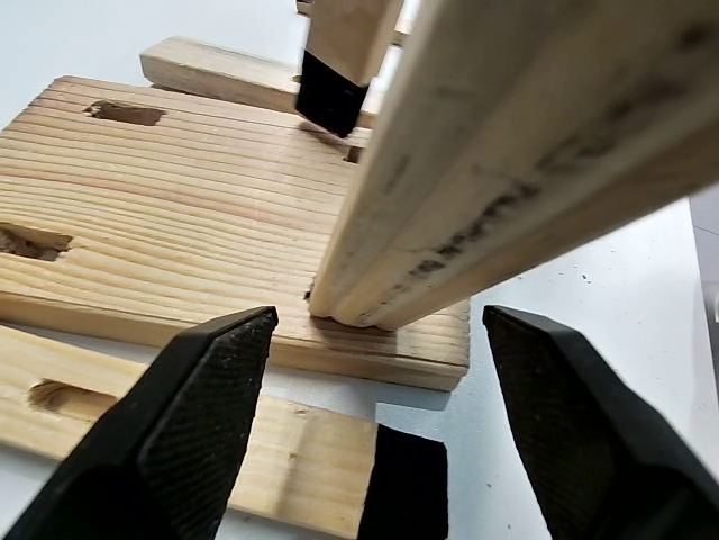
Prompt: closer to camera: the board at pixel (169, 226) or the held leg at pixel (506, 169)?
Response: The held leg

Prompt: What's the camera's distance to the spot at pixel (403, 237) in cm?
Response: About 6.9 centimetres

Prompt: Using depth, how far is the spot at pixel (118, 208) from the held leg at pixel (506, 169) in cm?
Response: About 16.5 centimetres

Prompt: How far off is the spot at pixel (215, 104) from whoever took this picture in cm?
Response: About 19.9 centimetres

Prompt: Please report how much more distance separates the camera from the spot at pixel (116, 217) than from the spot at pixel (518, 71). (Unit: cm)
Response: About 11.0 centimetres

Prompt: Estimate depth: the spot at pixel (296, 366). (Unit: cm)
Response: About 14.2 centimetres

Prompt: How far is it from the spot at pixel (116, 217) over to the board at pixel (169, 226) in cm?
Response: About 2.2 centimetres

